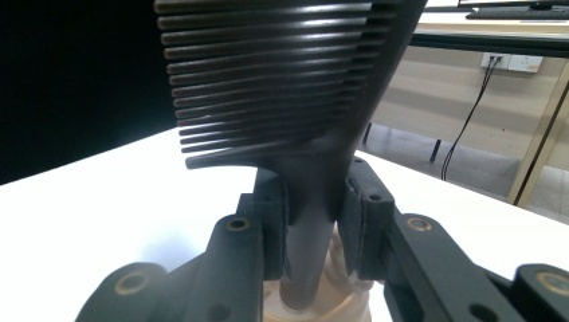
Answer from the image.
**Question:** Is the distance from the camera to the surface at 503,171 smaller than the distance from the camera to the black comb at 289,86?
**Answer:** nope

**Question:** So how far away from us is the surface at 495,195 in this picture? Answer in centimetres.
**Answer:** 132.4 cm

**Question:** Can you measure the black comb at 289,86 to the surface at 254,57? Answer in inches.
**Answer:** 0.4 in

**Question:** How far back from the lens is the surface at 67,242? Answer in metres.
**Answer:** 0.284 m

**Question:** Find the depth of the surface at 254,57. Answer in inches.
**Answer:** 2.5 in

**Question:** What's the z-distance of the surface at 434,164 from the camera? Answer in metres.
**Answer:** 1.588 m

